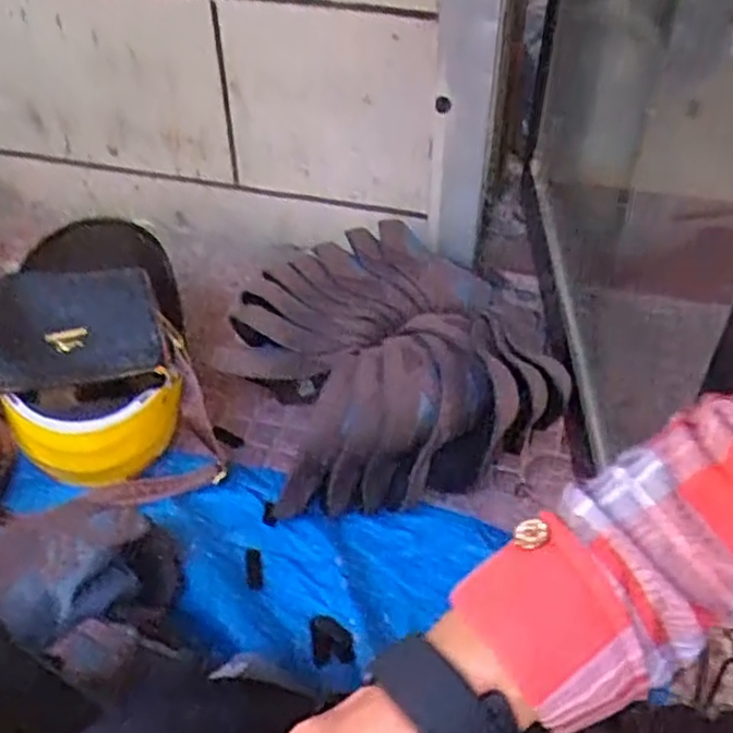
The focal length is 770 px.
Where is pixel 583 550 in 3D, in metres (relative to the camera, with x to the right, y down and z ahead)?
(0.074, 0.063, 0.260)

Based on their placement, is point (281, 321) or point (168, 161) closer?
point (281, 321)

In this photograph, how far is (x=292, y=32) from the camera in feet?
3.445

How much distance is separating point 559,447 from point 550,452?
13 mm

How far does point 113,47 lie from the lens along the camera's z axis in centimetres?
114.9

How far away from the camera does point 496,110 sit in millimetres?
1236

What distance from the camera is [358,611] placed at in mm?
847

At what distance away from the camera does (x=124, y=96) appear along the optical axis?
121.5cm

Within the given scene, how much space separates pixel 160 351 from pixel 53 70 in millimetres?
564

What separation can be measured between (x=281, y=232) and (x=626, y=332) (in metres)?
0.608

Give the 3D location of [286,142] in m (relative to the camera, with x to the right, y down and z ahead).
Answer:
(-0.123, -0.344, 1.184)

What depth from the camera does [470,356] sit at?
35.42 inches

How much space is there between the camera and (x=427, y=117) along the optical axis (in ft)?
3.587

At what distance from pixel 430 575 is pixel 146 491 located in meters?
0.361

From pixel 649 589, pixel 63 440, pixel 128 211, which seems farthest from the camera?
pixel 128 211

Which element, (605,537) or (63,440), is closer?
(605,537)

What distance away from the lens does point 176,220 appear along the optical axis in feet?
4.475

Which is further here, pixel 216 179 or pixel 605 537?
pixel 216 179

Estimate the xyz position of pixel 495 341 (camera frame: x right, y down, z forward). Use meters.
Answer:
(0.155, -0.029, 0.919)

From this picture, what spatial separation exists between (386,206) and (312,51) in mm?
272

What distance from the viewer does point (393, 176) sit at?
118.2 centimetres

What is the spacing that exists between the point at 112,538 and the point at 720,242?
1.053 metres

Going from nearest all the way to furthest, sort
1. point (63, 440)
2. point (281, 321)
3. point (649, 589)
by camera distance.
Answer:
point (649, 589) → point (63, 440) → point (281, 321)
